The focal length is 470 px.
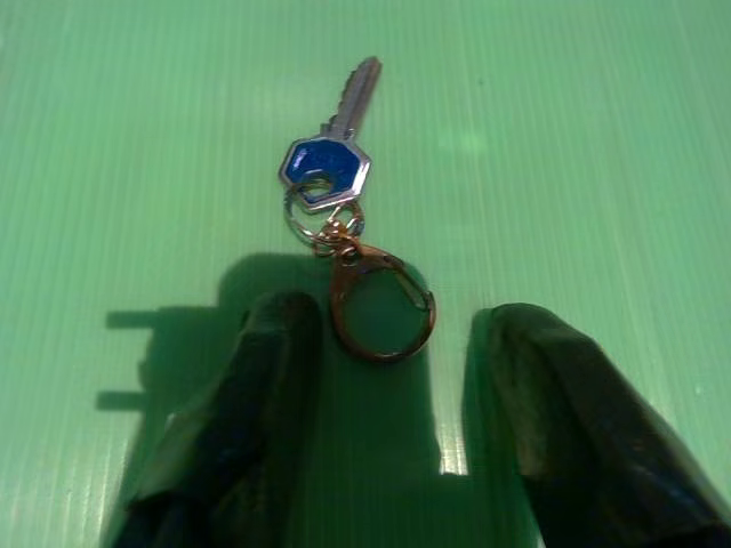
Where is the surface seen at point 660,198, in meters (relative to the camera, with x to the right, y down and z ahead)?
(0.077, -0.021, 0.123)

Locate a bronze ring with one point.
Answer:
(379,309)

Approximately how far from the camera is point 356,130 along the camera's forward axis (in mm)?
120

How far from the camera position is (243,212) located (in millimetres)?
115

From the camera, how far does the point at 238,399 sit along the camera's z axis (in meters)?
0.065

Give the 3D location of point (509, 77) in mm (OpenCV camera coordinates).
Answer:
(39, -56, 130)

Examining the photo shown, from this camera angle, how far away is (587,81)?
0.436ft

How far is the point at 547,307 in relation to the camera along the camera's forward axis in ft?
0.368

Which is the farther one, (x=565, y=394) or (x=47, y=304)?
(x=47, y=304)

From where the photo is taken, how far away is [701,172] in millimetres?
127

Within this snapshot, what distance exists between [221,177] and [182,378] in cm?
5.0

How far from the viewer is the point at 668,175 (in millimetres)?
125

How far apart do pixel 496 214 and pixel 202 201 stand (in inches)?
2.87

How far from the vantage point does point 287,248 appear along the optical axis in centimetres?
11.3

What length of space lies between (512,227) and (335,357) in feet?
0.177

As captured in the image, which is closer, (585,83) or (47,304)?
(47,304)

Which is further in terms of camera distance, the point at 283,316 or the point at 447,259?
the point at 447,259

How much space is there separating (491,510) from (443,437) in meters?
0.017
